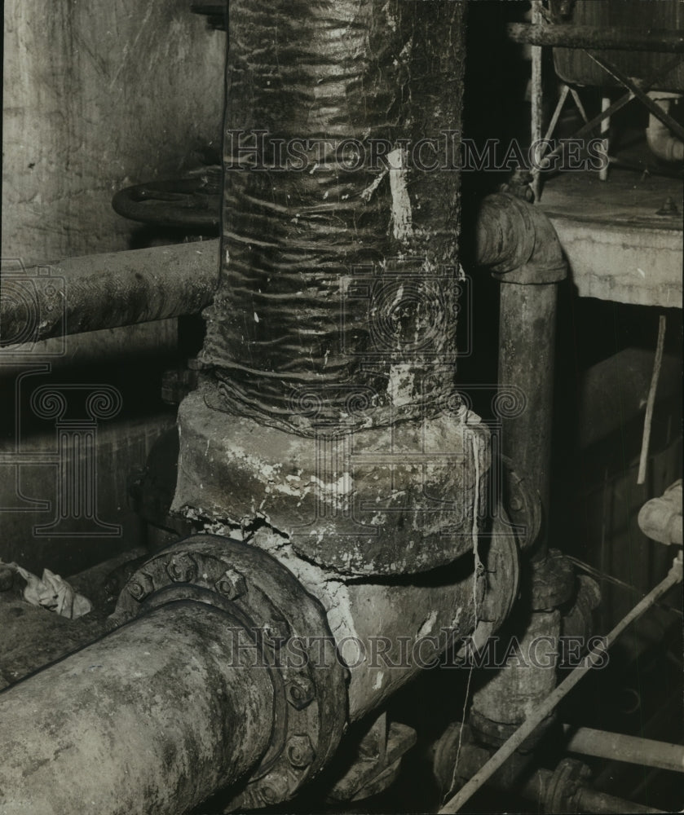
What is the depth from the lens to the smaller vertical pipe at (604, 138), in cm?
428.1
